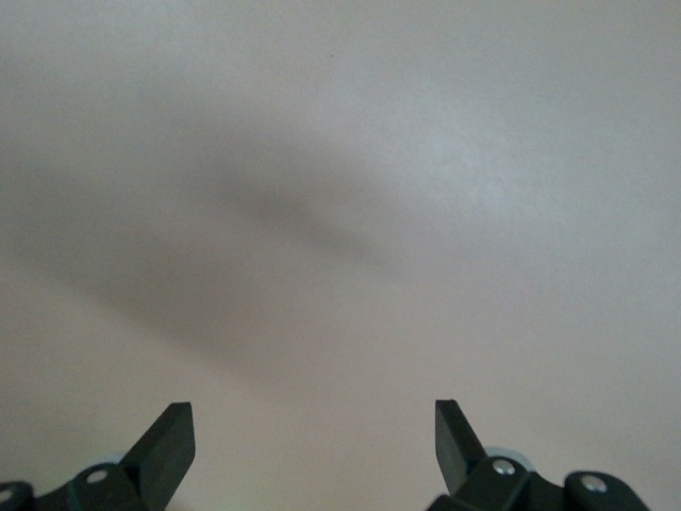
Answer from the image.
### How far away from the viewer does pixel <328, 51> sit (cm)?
42.0 centimeters or so.

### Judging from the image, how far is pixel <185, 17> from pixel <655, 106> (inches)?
About 19.0 inches apart.

